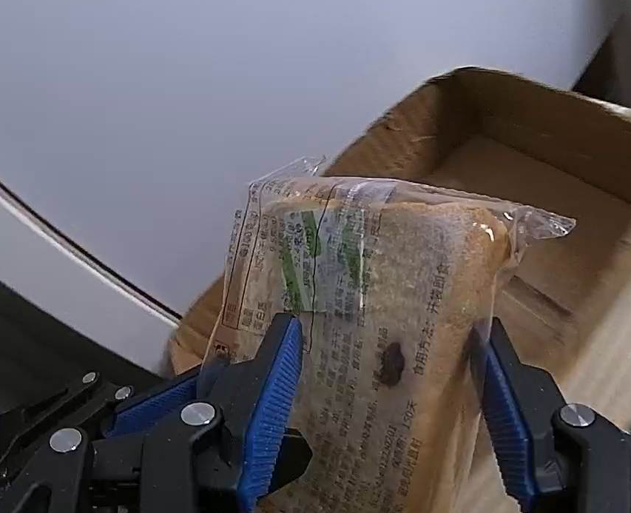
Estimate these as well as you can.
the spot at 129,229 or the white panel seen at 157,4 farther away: the spot at 129,229
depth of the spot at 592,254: 213 mm
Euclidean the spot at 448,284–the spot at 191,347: 210 mm
